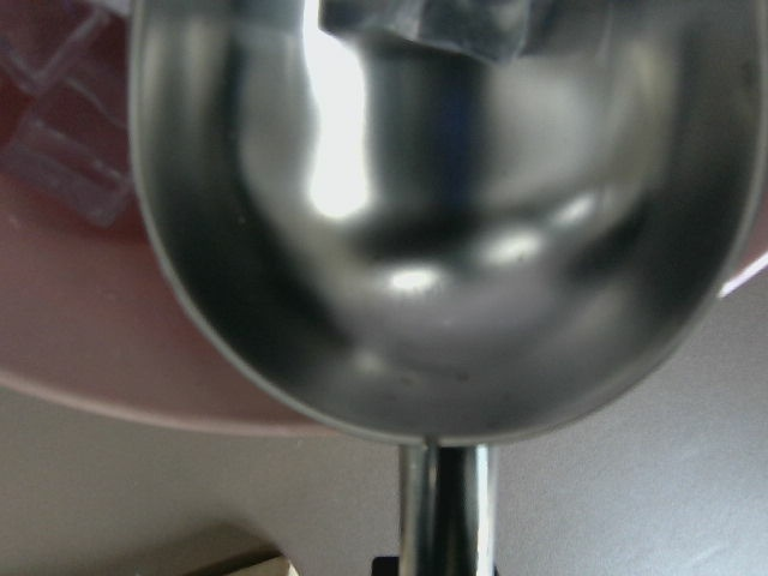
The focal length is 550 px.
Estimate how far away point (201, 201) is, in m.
0.099
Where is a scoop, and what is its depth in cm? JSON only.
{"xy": [444, 249], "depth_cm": 10.9}
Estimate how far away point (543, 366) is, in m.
0.101
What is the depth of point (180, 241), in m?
0.094
